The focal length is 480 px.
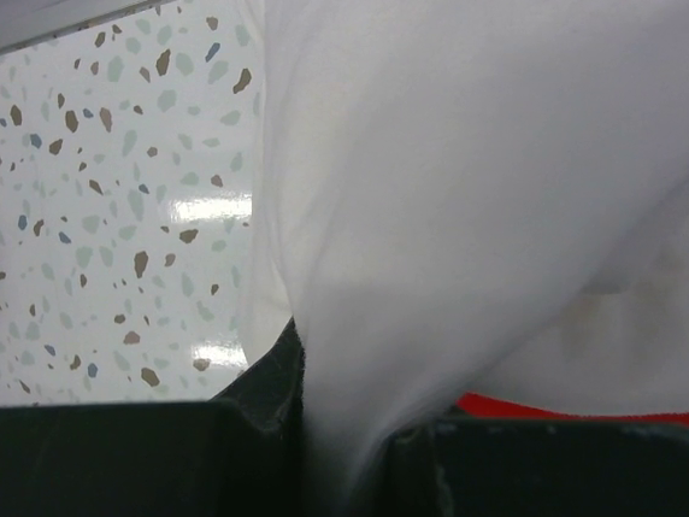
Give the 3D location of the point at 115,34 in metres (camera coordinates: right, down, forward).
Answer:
(-0.184, -0.179, 0.375)

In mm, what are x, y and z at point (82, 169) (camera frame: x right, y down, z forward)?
(-229, -78, 409)

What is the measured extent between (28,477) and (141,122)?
0.395 meters

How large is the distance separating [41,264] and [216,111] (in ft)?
0.804

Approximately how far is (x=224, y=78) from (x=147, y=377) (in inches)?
10.38

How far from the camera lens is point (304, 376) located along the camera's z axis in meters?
0.090

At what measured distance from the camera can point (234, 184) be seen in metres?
0.355

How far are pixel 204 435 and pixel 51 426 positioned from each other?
0.011m

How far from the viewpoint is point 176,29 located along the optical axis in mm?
354

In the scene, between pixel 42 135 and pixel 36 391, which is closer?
pixel 42 135

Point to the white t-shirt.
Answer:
[475,207]

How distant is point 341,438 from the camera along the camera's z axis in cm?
7.8

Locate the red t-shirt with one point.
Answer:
(547, 411)

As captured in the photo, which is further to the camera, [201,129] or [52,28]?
[52,28]

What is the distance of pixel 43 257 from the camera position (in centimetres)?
44.4

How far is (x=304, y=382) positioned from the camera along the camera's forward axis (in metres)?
0.087

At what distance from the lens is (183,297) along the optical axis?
15.32 inches

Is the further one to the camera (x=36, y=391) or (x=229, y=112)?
(x=36, y=391)

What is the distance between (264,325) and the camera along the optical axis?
1.153ft
